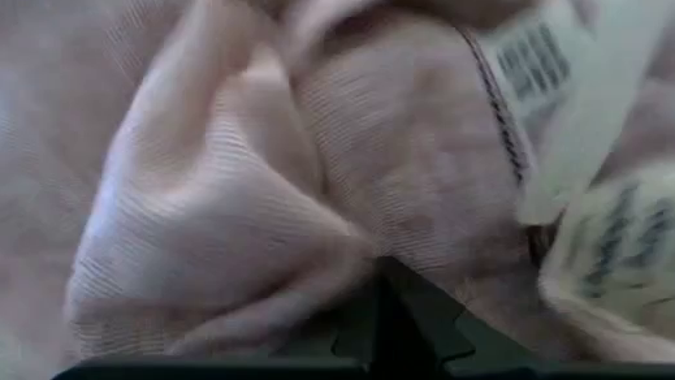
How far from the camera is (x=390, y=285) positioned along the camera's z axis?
0.085m

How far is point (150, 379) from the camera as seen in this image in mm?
34

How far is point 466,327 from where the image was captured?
6.6cm

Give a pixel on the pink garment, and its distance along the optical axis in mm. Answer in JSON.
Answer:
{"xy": [350, 271], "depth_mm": 89}

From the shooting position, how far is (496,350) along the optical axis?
59 mm

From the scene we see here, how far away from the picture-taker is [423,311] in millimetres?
72

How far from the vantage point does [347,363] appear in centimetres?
3.4

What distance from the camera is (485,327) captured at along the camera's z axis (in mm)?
66
